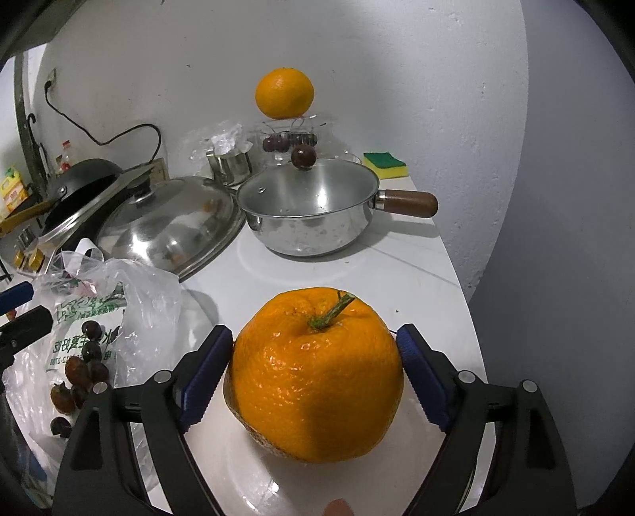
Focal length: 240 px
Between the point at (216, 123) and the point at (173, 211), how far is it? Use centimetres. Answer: 32.0
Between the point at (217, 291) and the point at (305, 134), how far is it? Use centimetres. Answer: 26.9
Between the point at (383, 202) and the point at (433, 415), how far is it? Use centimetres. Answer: 22.3
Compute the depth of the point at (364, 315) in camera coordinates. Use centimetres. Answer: 10.3
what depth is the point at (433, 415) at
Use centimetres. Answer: 6.4
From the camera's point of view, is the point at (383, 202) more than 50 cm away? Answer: no
